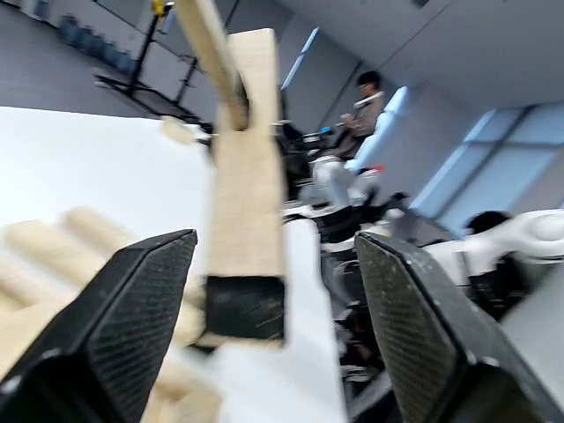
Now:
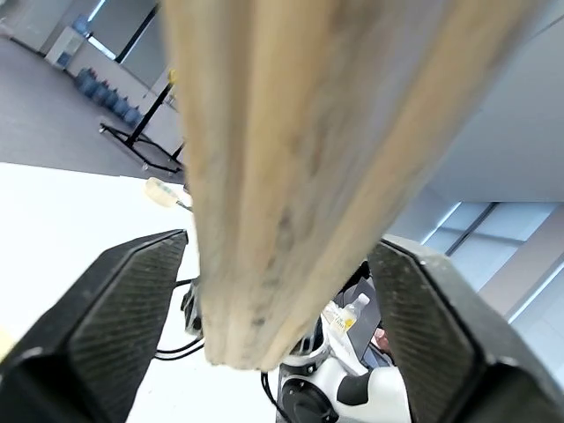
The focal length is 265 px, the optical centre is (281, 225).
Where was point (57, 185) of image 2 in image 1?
[81, 126]
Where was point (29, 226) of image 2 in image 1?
[69, 163]
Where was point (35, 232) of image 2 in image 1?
[76, 167]
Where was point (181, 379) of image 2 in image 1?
hidden
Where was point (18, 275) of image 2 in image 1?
[75, 203]
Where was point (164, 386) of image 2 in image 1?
hidden
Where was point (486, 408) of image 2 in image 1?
on the gripper
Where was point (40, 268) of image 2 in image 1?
[92, 197]
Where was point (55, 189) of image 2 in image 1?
[80, 130]
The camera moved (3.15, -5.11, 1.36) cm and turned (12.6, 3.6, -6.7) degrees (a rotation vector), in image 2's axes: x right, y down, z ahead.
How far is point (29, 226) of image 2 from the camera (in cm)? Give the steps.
Same point in image 1: (69, 163)
Lens distortion: small
Corrected for the turn = (69, 163) rotated by (-12.6, -3.6, 6.7) degrees = (55, 195)
Parallax in y = 195 − 226 = -31 px
Pixels from centre = 195 − 225 = -30 px
Depth = (focal length × move down − pixels from centre × move ahead) / parallax = (265 × (-5.11) − (-30) × 1.36) / (-31) = (-1354.15 − (-40.8)) / (-31) = -1313.35 / (-31) = 42.4 cm
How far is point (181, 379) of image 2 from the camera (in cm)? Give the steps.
Same point in image 1: hidden, so can't triangulate
Estimated depth ≈ 39.6 cm
